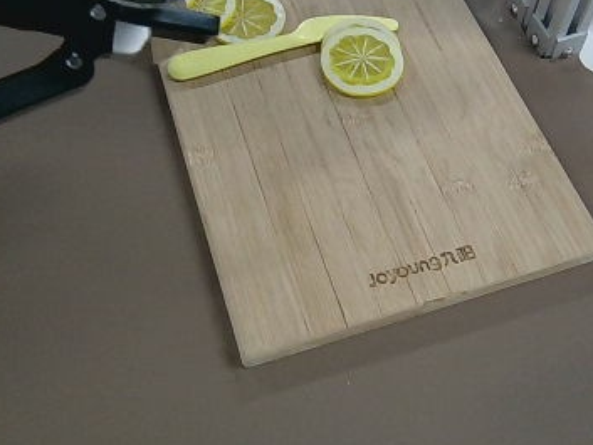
viewer distance to the point at (113, 24) (cm): 27
closer to camera (the point at (252, 98) vs the point at (577, 365)): point at (577, 365)
the point at (262, 44) observed depth (cm): 56
line length the point at (402, 400) to the point at (252, 98) (cm): 23
the point at (222, 387) camera depth (cm): 46
d(the point at (262, 44), the point at (222, 387)) (cm): 25
measured distance the point at (577, 365) to the point at (113, 24) (cm): 34
